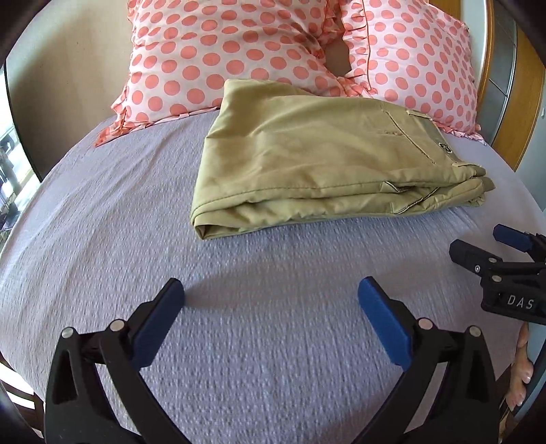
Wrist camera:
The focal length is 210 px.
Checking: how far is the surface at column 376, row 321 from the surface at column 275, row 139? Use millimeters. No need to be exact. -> 176 millimetres
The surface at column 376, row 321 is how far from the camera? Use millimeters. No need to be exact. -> 85 millimetres
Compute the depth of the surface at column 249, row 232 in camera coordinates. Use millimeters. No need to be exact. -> 142 millimetres
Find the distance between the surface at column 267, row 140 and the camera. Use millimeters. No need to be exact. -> 194 millimetres
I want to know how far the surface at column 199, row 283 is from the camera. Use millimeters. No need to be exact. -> 118 millimetres
